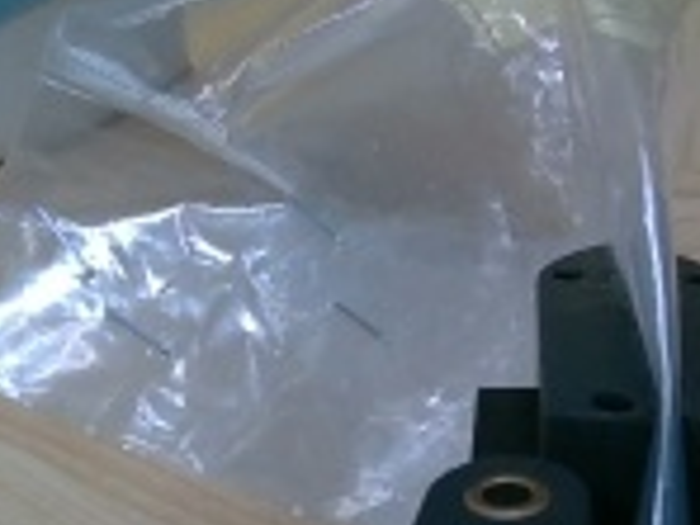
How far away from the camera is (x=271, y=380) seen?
0.200 m

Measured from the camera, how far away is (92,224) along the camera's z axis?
0.229 m

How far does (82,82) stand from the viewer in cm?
23.8

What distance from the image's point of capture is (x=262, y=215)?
22.1cm

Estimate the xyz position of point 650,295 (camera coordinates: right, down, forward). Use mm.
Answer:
(27, 3, 90)

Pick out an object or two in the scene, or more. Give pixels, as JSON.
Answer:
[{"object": "clear crinkled plastic bag", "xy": [323, 243]}]

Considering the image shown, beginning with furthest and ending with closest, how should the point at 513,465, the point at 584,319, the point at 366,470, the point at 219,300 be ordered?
the point at 219,300 > the point at 366,470 > the point at 584,319 > the point at 513,465

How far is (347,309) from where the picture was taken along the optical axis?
205 mm

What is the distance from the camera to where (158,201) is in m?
0.229

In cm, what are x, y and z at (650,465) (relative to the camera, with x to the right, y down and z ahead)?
(2.4, 1.6, 7.8)

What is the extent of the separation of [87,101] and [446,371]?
0.339 feet

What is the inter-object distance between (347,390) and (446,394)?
1.9 centimetres

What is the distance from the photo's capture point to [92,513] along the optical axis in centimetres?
19.1

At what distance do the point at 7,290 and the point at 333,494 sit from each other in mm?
85

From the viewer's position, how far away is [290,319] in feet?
0.679

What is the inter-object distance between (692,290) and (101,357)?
13.6 centimetres

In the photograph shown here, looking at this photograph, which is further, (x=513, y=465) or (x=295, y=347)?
(x=295, y=347)
